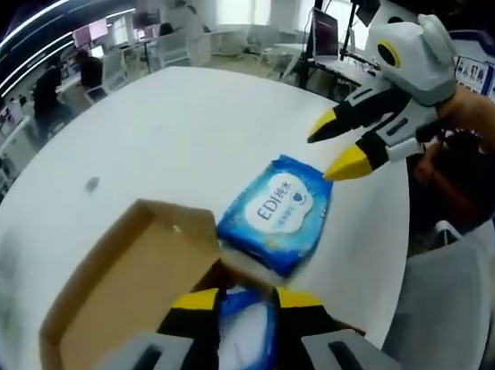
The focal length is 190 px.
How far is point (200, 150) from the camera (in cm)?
35.7
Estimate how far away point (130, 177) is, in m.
0.314
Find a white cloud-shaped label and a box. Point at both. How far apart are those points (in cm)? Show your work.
White cloud-shaped label: at (279, 209), depth ≈ 24.4 cm
Box: at (144, 254), depth ≈ 20.6 cm
Difference in the image plane ≈ 18.0 cm
Depth difference = 24.4 - 20.6 = 3.8 cm
Total distance = sqrt(difference in the image plane^2 + depth difference^2) = sqrt(18.0^2 + 3.8^2) = 18.4 cm
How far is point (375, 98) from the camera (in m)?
0.139
